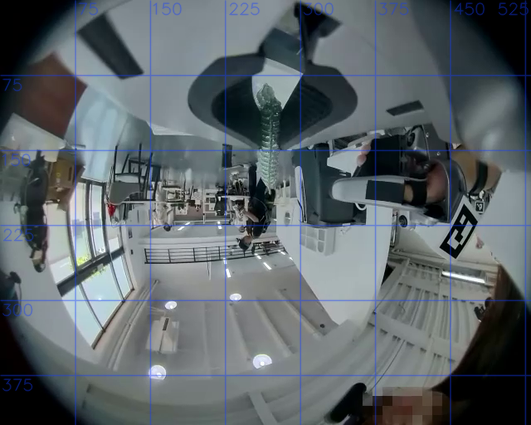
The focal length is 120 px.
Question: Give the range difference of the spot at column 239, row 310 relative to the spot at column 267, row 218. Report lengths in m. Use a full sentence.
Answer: Taking the spot at column 267, row 218 as the reference, the spot at column 239, row 310 is farther away by 2.78 meters.

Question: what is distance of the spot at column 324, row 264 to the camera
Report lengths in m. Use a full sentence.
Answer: Looking through the camera, the spot at column 324, row 264 is about 2.74 meters away.

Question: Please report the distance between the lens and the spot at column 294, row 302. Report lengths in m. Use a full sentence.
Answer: The spot at column 294, row 302 appears at a camera distance of 5.43 meters.

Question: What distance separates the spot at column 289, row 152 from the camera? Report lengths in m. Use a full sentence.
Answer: Seen from the camera, the spot at column 289, row 152 lies at a depth of 1.83 meters.

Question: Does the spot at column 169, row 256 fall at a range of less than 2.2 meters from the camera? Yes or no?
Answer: no

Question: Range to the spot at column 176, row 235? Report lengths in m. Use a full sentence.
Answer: In this image, the depth of the spot at column 176, row 235 is roughly 5.07 meters.

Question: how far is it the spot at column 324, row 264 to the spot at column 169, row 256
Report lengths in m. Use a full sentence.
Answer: The real-world distance between the spot at column 324, row 264 and the spot at column 169, row 256 is approximately 6.34 meters.

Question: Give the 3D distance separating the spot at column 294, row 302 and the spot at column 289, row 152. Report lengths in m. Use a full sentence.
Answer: The estimated distance from the spot at column 289, row 152 to the spot at column 294, row 302 is 6.67 meters.

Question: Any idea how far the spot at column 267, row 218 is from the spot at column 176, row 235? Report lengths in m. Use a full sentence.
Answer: The spot at column 176, row 235 lies at a distance from the spot at column 267, row 218 of about 5.30 meters.

